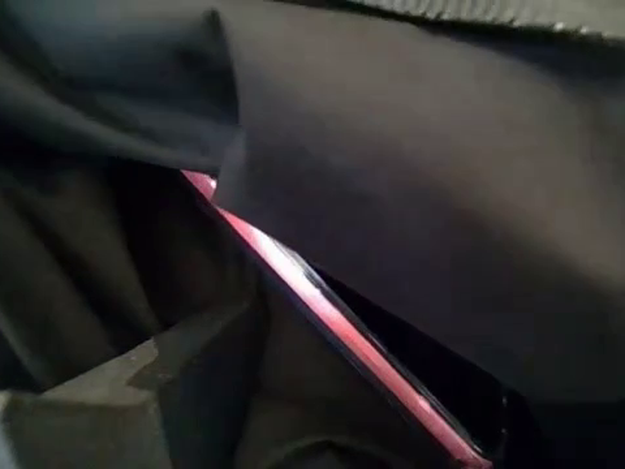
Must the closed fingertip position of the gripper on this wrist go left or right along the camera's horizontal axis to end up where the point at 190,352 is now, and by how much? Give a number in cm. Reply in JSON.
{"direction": "left", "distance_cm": 3.9}

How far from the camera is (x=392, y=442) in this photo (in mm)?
99

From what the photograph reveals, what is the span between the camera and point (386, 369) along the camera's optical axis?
98mm

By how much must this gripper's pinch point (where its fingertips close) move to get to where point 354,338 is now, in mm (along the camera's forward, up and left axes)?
(-10, -5, 9)

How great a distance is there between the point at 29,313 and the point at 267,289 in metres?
0.048

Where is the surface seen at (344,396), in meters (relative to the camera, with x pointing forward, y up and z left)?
(0.101, -0.039, -0.008)

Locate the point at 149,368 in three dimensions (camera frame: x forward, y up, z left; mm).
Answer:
(65, -20, 24)

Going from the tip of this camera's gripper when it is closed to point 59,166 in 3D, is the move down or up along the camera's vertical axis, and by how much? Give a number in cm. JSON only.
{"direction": "up", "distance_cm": 3.4}

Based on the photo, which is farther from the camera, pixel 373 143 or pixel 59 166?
pixel 59 166

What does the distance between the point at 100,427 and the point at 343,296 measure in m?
0.061

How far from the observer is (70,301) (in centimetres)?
8.9

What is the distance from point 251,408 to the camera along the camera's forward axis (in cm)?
10.0

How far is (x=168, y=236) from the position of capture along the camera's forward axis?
0.337 ft

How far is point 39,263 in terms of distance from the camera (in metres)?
0.088

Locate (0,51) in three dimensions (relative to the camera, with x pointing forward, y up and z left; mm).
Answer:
(83, 34, 58)

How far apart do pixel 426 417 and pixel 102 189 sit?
91 mm

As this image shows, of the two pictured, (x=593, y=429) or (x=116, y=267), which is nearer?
(x=593, y=429)

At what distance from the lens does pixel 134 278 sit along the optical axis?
3.73 inches

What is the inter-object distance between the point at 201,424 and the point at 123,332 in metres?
0.033

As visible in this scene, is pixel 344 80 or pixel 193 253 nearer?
pixel 344 80

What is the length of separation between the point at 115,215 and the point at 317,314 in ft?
0.168

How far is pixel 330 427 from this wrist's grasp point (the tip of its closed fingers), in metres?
0.032

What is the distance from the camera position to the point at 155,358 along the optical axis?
0.068m

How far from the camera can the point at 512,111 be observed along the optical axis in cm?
6.6
